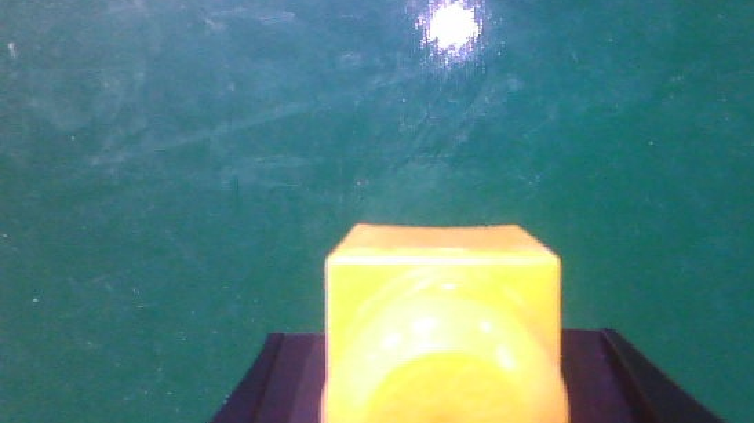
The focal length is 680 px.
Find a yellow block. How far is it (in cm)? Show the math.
Pixel: (445, 419)
Opposite edges: (325, 389), (564, 389)
Apparent size = 564 - 325 = 239 px
Physical size ≈ 2.9 cm
Depth = focal length × physical size / apparent size = 680 × 2.9 / 239 = 8.3 cm
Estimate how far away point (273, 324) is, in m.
0.230
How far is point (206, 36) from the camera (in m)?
0.238
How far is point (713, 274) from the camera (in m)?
0.234
